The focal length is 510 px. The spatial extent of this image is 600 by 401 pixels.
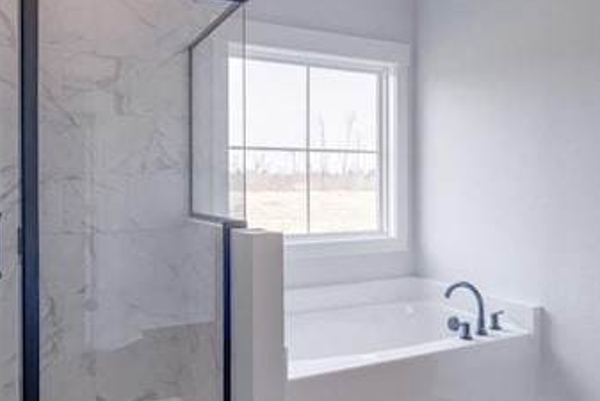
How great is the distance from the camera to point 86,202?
255 centimetres

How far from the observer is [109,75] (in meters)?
2.59

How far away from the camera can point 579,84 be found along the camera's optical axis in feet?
7.73

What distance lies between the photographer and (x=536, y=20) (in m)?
2.57

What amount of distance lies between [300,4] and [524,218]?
173 cm

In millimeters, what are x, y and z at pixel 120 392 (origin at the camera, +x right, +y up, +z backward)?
(-919, -981, -2569)

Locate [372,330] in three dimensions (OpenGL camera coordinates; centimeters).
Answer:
(43, -77, -299)

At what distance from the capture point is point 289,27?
9.58 feet

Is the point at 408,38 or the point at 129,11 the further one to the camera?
the point at 408,38

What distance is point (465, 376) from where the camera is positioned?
2.34m

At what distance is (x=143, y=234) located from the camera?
2.66m

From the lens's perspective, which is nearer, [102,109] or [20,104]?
[20,104]

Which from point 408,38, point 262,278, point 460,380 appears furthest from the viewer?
point 408,38

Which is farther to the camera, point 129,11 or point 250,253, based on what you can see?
point 129,11

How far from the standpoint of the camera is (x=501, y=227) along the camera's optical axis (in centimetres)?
276

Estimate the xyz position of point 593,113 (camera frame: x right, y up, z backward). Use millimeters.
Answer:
(1317, 391, -2292)

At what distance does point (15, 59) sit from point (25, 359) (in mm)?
1293

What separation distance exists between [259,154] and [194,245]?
2.61 feet

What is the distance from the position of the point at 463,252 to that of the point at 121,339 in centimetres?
198

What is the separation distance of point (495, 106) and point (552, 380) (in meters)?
1.44

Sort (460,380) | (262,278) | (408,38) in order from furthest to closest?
(408,38) → (460,380) → (262,278)

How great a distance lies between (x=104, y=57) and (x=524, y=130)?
2.18 metres

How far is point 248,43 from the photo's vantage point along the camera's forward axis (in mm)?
2843
